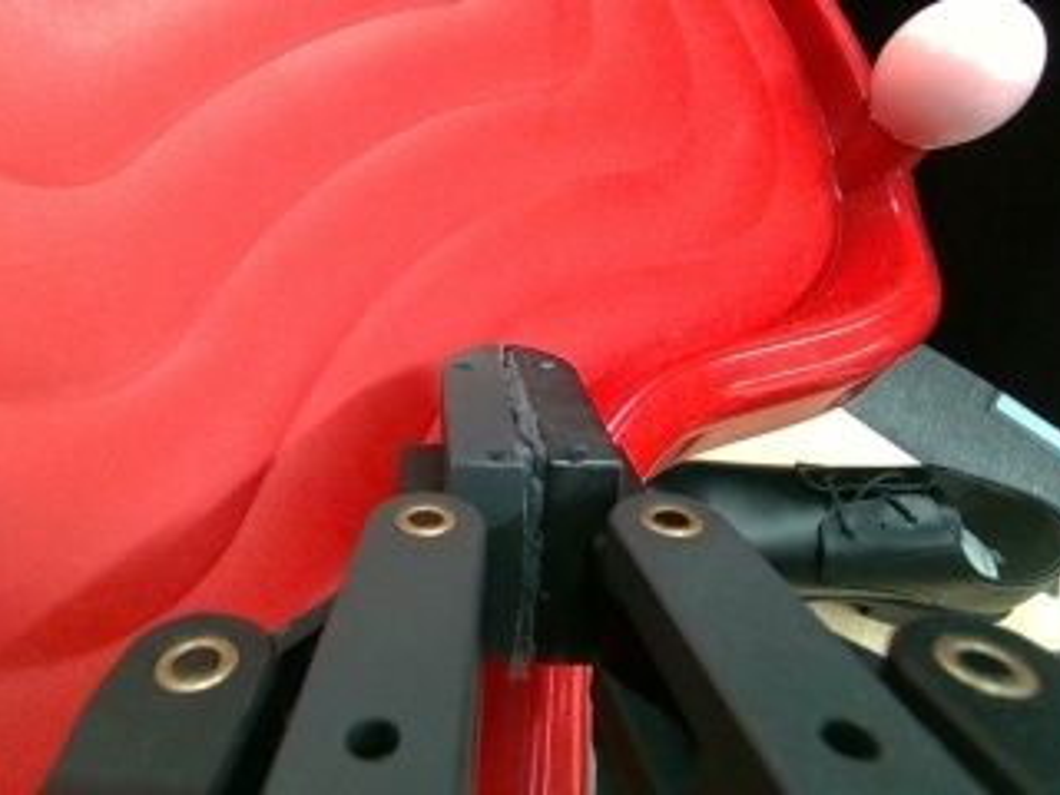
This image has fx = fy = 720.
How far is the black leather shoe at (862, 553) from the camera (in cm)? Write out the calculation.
Real size ≈ 8.2 cm
Endpoints: (861, 603), (865, 468)
Apparent size = √((865 - 861)² + (603 - 468)²) = 135 px
Depth = focal length · real size / apparent size = 720 · 8.2 / 135 = 43.7 cm
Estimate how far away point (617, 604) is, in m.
0.074
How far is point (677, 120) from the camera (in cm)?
15.5
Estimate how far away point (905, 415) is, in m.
1.498
